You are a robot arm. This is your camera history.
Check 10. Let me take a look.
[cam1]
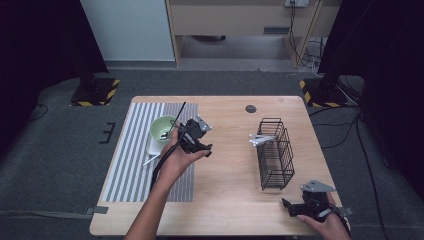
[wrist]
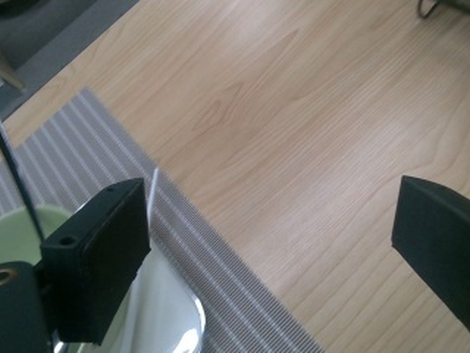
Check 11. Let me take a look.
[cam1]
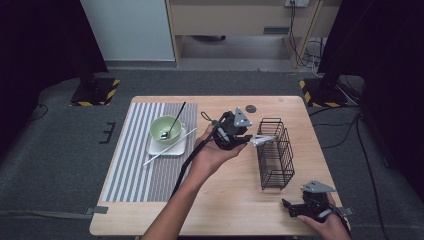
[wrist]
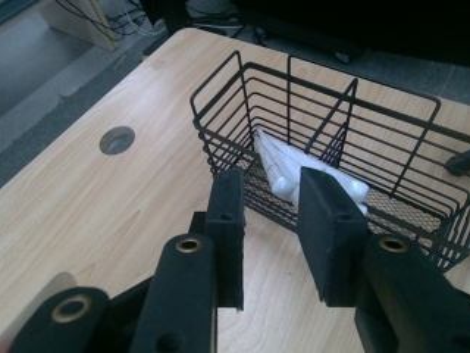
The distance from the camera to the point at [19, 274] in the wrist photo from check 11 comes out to 34.0 centimetres.
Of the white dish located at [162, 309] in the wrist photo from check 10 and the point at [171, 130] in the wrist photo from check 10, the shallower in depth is the white dish located at [162, 309] in the wrist photo from check 10.
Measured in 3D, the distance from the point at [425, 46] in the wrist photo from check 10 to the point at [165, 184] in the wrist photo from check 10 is 23.7 centimetres.
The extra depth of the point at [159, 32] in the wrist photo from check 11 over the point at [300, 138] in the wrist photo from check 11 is 125.9 centimetres.
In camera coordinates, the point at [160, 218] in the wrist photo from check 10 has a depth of 25.7 centimetres.
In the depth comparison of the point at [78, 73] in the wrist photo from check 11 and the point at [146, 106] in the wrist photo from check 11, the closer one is the point at [146, 106] in the wrist photo from check 11.
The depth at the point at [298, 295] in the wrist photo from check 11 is 28.9 centimetres.
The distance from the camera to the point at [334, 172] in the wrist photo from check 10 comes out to 23.2 centimetres.
